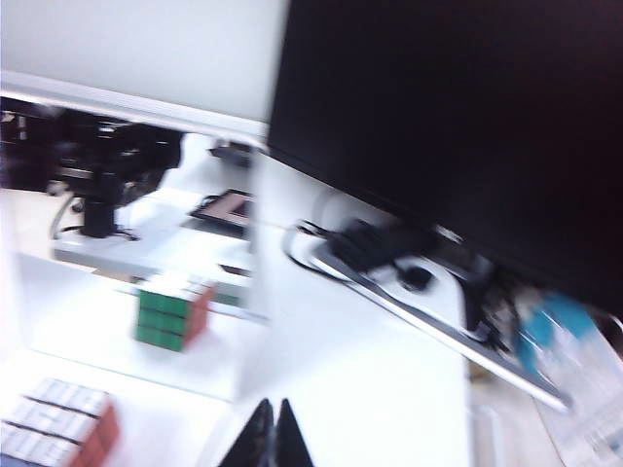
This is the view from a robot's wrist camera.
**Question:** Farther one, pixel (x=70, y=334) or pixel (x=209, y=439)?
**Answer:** pixel (x=70, y=334)

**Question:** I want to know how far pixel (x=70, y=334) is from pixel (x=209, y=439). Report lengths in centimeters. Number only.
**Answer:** 17.8

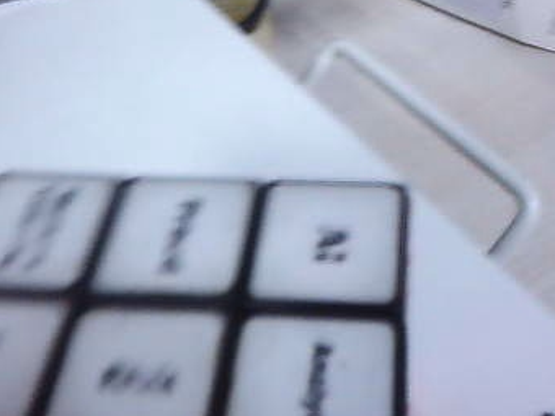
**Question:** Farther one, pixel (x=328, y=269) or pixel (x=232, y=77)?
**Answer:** pixel (x=232, y=77)

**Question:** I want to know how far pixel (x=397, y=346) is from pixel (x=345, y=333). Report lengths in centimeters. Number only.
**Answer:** 0.6

